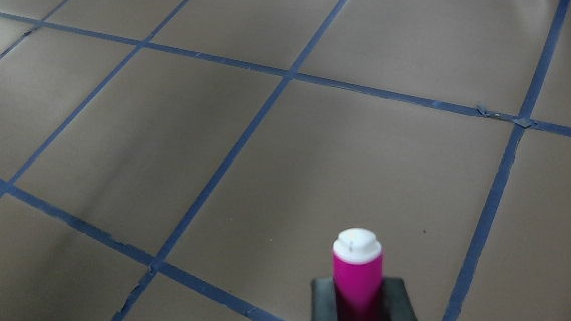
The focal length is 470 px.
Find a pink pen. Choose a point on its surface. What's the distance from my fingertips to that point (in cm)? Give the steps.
Where the fingertips would meet: pixel (357, 308), depth: about 16.0 cm
Pink pen: pixel (357, 251), depth: about 13.6 cm
Forward = object depth - fingertip depth = 13.6 - 16.0 = -2.4 cm
Right of the fingertips: about -0.2 cm
Down from the fingertips: about -2.5 cm
Distance = sqrt(forward^2 + right^2 + down^2) = sqrt((-2.4)^2 + (-0.2)^2 + (-2.5)^2) = 3.5 cm
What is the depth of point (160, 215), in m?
0.44
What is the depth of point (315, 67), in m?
0.52
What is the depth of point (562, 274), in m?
0.33
